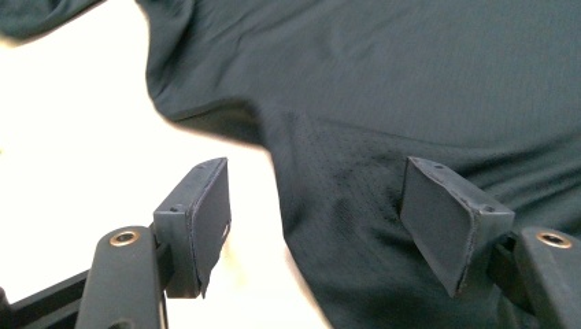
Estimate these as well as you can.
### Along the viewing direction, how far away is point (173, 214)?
6.9cm

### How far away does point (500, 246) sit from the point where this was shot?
6.9cm

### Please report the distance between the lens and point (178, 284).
7.4cm

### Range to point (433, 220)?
8.6cm

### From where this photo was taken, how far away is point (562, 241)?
6.3cm

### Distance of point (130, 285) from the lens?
5.4cm

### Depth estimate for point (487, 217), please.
6.8cm

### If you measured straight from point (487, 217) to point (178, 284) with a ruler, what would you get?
7.5cm

